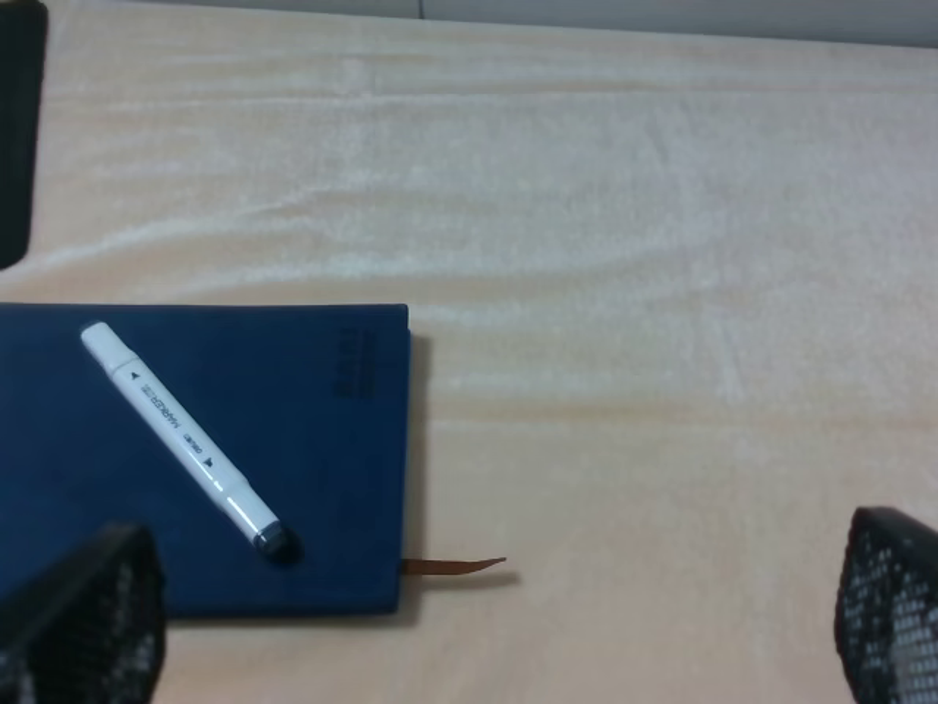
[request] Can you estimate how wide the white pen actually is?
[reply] Best guess: 0.6 inches.
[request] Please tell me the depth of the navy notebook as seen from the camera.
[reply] About 16.4 inches.
